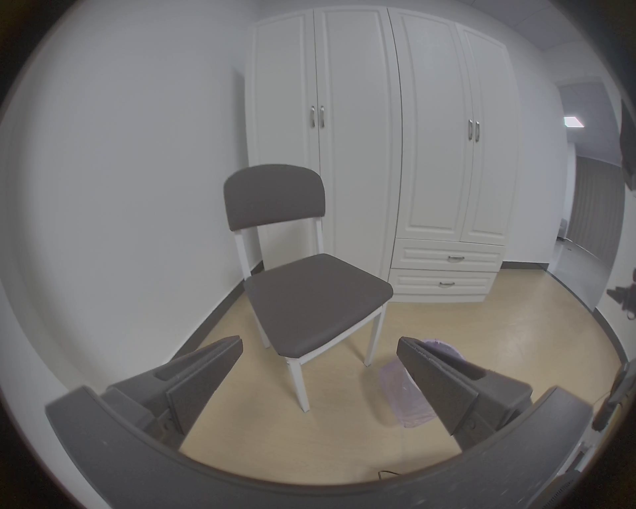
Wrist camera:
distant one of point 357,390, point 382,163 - point 382,163
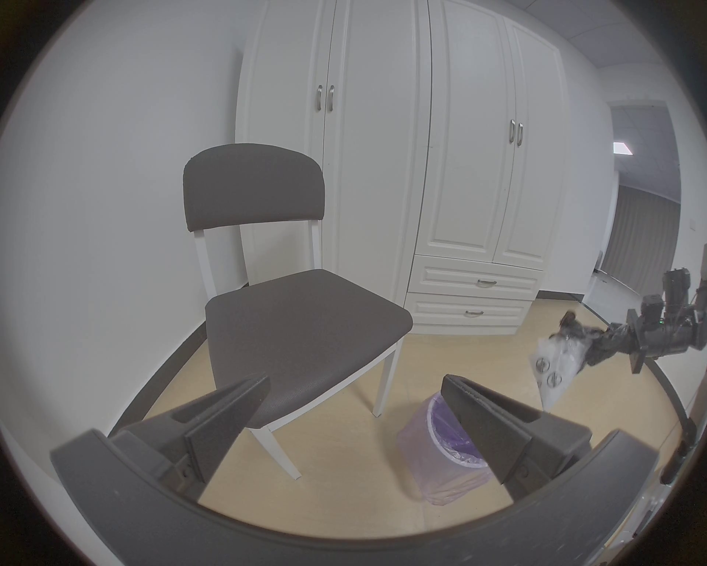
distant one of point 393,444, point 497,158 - point 497,158
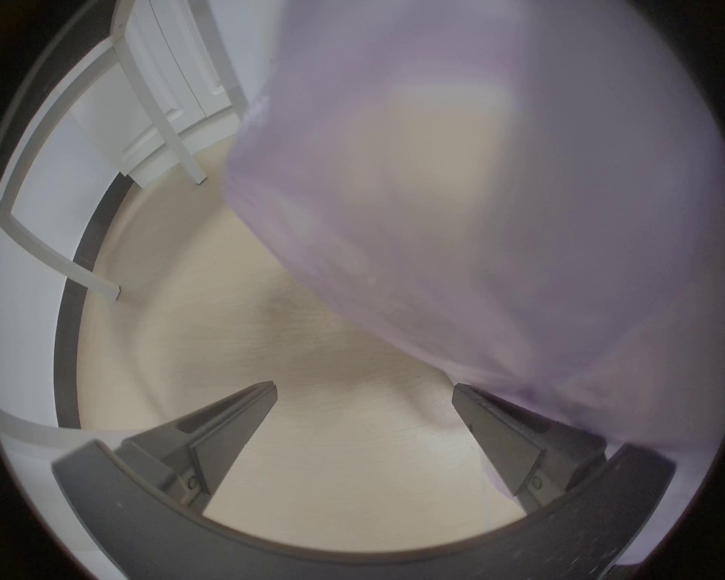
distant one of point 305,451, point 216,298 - point 216,298
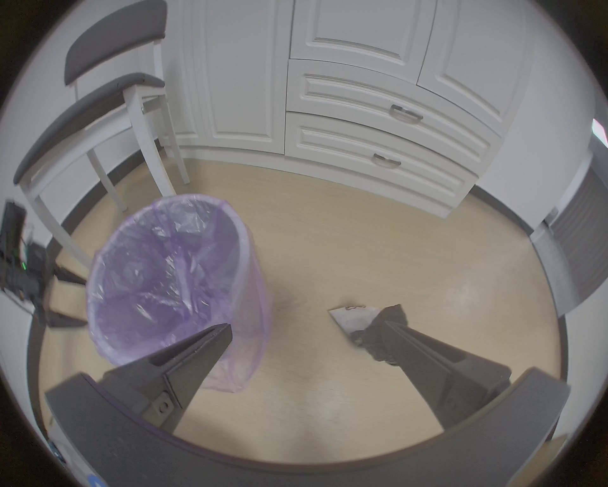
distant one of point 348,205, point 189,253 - point 348,205
